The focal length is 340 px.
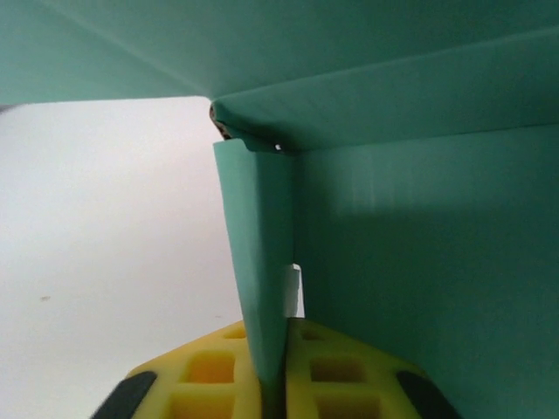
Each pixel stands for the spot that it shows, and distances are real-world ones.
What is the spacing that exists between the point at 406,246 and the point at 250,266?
0.178 ft

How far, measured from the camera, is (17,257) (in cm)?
34.1

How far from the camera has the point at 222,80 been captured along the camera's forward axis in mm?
67

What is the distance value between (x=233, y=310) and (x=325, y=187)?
155mm

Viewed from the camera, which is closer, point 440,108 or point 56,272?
point 440,108

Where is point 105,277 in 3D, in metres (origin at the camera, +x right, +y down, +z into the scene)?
(-0.145, 0.057, 0.287)

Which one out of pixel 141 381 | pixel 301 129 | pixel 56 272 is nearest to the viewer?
pixel 141 381

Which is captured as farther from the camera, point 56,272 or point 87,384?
point 56,272

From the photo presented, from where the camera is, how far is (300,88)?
7.1 centimetres

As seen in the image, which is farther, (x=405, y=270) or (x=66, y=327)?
(x=66, y=327)

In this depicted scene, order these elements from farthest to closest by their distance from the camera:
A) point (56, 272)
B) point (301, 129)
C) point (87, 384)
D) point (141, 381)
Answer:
point (56, 272), point (87, 384), point (301, 129), point (141, 381)

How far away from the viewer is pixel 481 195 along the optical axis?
0.306 feet

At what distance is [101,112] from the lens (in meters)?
0.375

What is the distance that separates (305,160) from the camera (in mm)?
105

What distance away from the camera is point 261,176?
6.9cm

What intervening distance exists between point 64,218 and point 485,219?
0.359m

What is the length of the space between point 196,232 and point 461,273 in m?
0.207

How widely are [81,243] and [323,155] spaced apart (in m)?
0.288

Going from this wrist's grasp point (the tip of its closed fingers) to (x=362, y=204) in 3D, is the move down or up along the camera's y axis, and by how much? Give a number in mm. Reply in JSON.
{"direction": "up", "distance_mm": 36}

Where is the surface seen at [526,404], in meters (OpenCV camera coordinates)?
(0.068, 0.053, 0.092)

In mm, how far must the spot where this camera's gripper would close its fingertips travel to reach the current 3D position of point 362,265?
31

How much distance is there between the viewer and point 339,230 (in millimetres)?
105

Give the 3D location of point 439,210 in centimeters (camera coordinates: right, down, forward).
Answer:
(4.6, 0.0, 9.7)

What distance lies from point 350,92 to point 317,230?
1.82 inches

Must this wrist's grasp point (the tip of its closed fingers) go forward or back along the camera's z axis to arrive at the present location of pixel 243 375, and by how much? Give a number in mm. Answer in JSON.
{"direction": "back", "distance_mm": 30}

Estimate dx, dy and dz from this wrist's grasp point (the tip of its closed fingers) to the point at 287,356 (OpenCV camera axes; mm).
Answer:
(0, -4, -23)

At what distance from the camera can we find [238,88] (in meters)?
0.070
